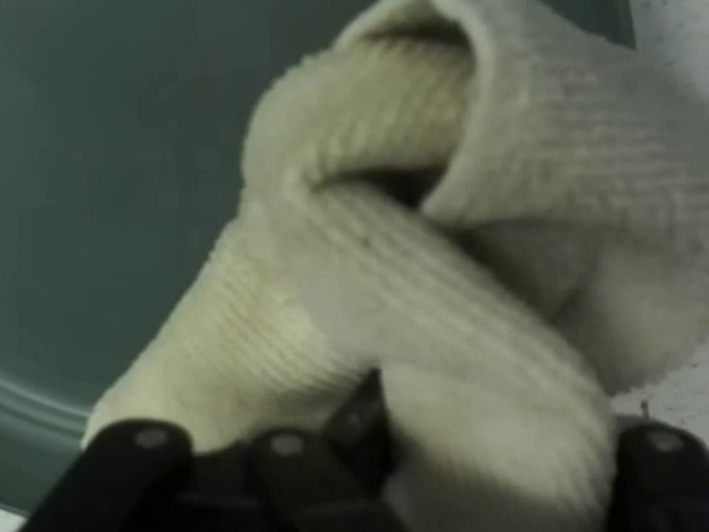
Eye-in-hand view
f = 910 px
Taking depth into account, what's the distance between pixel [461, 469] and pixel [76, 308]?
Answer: 7.1 in
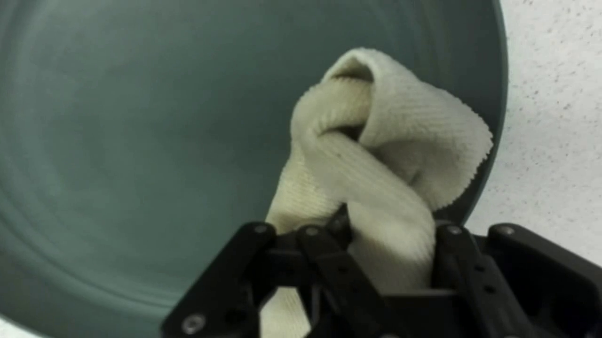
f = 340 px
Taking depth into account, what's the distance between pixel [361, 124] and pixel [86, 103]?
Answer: 4.8 in
